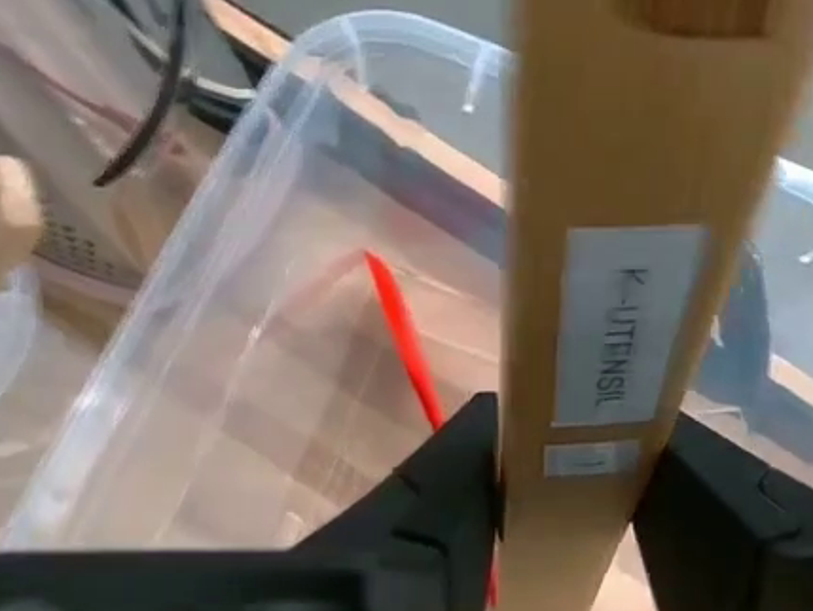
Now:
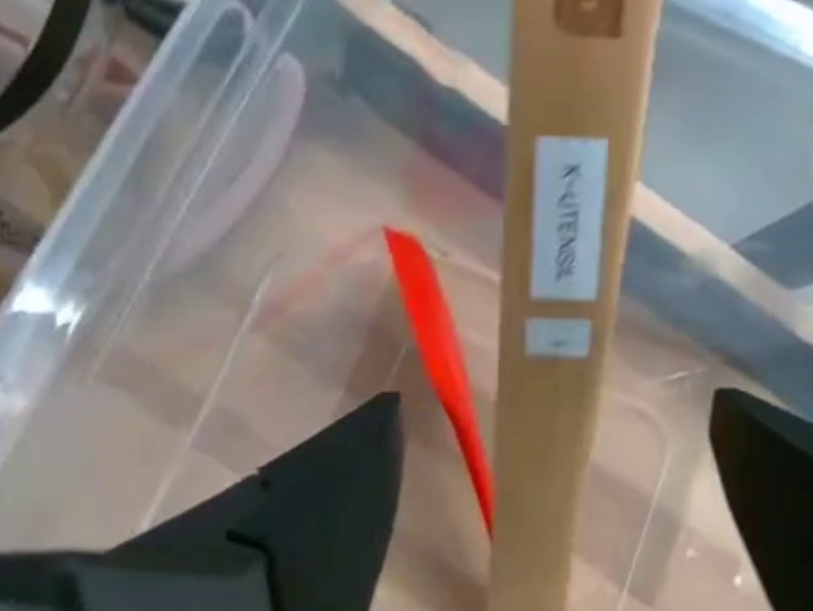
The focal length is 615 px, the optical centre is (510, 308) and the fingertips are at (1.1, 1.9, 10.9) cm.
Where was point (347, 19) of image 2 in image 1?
[341, 109]
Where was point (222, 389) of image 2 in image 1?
[239, 383]
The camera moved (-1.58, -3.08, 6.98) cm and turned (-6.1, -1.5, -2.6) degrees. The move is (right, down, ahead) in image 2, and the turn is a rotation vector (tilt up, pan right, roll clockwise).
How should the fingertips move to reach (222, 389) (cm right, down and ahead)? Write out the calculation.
Match in image 1: (239, 383)
Lens distortion: small
With the camera's turn undone = (239, 383) rotated by (6.1, 1.5, 2.6) degrees = (258, 305)
Parallax in y = 305 − 389 = -84 px
Pixels from centre = 305 − 308 = -3 px
Depth = (focal length × move down − pixels from centre × move ahead) / parallax = (615 × (-3.08) − (-3) × 6.98) / (-84) = (-1894.2 − (-20.94)) / (-84) = -1873.26 / (-84) = 22.3 cm
Right of the camera = (x − centre x) × depth / focal length = (222 − 510) × 22.3 / 615 = -10.4 cm
Down from the camera = (y − centre y) × depth / focal length = (389 − 308) × 22.3 / 615 = 2.9 cm
From the fingertips = (right, down, depth) − fingertips = (-10.4, 2.9, 22.3) − (1.1, 1.9, 10.9) = (-11.5, 1.0, 11.4) cm
Would closing now pinch that exact spot? no
